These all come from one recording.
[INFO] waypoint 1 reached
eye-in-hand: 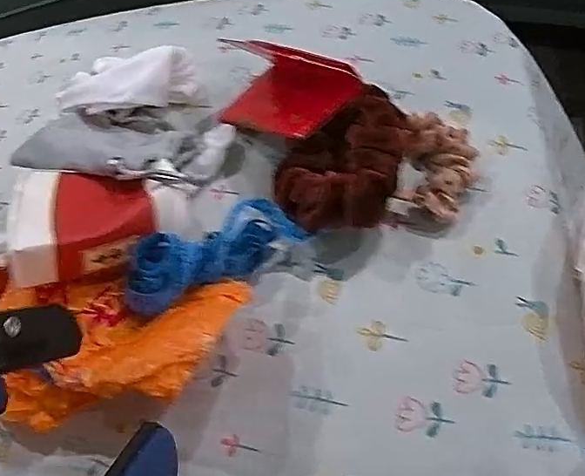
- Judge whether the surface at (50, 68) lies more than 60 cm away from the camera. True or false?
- false
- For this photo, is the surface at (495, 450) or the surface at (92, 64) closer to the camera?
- the surface at (495, 450)
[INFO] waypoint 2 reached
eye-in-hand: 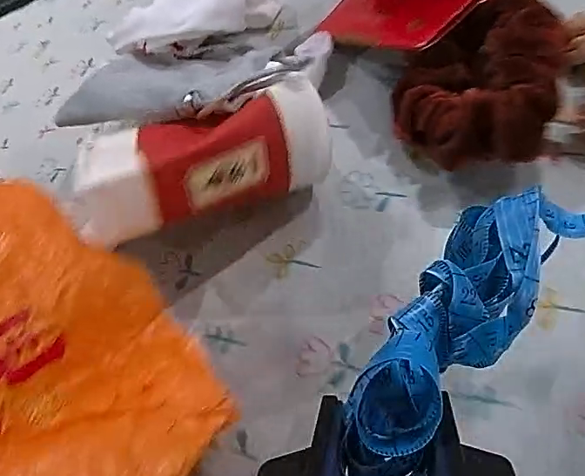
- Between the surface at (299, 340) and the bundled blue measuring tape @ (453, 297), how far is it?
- 9.4 cm
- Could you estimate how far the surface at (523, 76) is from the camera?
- 16.8 cm
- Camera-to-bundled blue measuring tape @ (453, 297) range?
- 10.6 cm
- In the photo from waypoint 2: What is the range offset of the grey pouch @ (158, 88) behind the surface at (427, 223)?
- 3.9 cm
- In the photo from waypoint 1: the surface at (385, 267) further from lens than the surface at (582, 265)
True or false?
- true
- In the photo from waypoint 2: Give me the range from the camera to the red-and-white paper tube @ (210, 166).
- 18.3 cm
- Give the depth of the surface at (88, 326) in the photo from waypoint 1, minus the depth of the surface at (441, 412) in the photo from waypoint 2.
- 12.8 cm
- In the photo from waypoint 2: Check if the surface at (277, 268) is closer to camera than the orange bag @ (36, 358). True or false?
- false
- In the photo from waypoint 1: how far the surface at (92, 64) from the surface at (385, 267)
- 30.0 cm
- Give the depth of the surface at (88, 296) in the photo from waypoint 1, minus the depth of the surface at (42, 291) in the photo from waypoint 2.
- 9.4 cm
